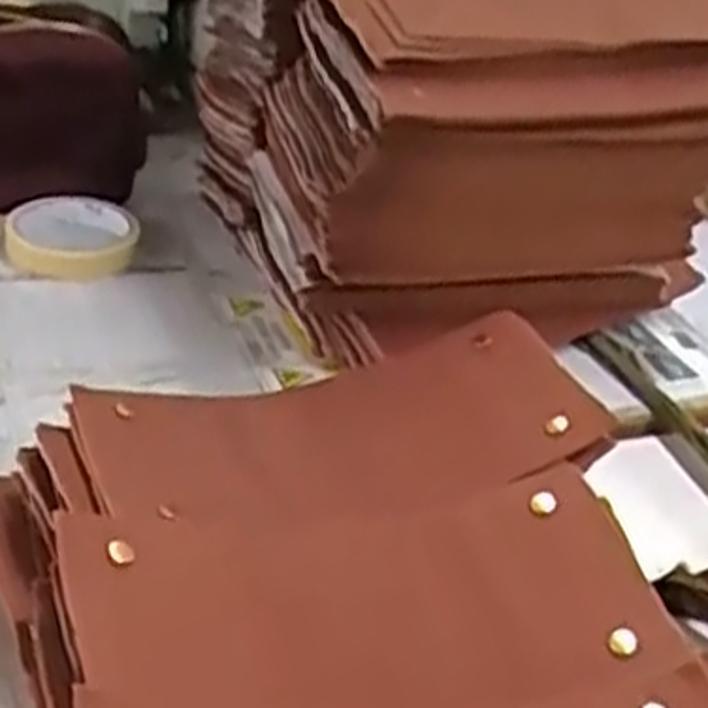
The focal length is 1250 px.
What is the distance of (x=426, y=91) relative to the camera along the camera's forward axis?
65.1 cm

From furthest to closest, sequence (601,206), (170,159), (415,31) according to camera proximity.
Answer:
1. (170,159)
2. (601,206)
3. (415,31)

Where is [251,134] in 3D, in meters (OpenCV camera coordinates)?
(-0.064, -0.138, 0.777)

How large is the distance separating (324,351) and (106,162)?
0.228 metres

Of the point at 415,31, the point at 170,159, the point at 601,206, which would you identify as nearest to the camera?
the point at 415,31

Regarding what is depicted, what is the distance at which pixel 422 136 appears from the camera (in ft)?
2.133

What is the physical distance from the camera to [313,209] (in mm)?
683

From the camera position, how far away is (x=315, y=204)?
682mm

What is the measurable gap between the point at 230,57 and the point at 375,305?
0.203 m

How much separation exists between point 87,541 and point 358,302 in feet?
0.929

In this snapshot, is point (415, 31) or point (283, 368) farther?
point (283, 368)

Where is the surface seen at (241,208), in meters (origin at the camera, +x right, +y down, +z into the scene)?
(-0.074, -0.096, 0.821)

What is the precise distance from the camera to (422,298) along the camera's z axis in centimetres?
73.8

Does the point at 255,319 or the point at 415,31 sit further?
the point at 255,319

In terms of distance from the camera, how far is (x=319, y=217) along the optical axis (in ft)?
2.229

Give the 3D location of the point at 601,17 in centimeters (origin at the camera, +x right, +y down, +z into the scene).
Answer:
(14.0, -19.1, 70.8)

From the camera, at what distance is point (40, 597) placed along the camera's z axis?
1.634 feet

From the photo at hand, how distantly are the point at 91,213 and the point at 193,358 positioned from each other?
16.5 centimetres

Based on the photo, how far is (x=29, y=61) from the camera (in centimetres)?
80.2

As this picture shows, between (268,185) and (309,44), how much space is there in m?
0.094

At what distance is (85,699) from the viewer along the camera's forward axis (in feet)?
1.387

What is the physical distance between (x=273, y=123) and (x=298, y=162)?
0.056 metres
